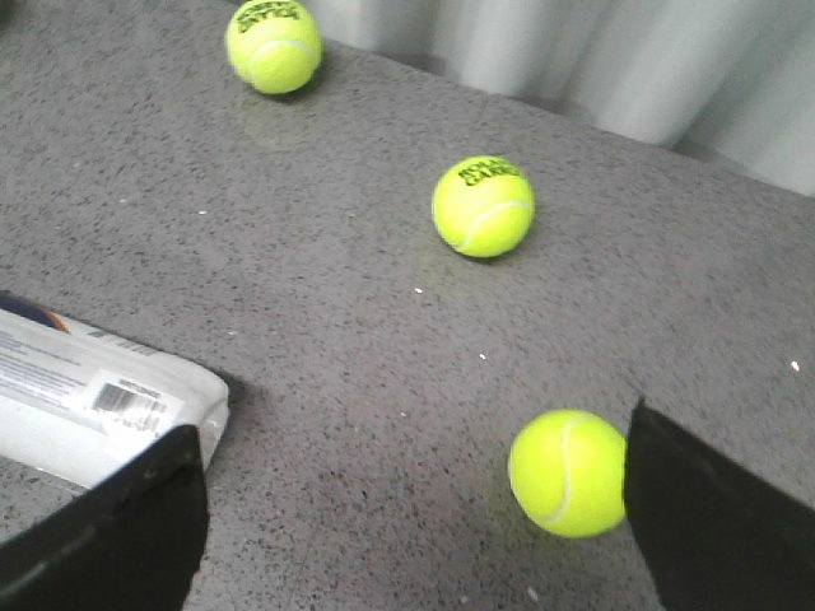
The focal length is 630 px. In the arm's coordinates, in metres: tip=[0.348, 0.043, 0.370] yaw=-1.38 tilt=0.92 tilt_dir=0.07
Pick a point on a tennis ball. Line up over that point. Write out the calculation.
Tennis ball: at (567, 455)
Going straight down, the gripper lands at: (348, 606)
Gap right in the picture ~ 0.105 m
Gap up in the picture ~ 0.062 m
Picture right, in the arm's axes = (cos(yaw), sin(yaw)) = (cos(-1.38), sin(-1.38)) = (0.190, -0.982)
Picture up, in the arm's axes = (-sin(yaw), cos(yaw)) = (0.982, 0.190)
Move = gap right * picture right + gap up * picture up = 0.105 * (0.190, -0.982) + 0.062 * (0.982, 0.190) = (0.081, -0.091) m
New position = tip + move = (0.348, 0.043) + (0.081, -0.091) = (0.429, -0.048) m
Length of the move = sqrt(0.081**2 + (-0.091)**2) = 0.122 m
Lined up before moving (within 0.02 m)? 0.122 >= 0.02, so no
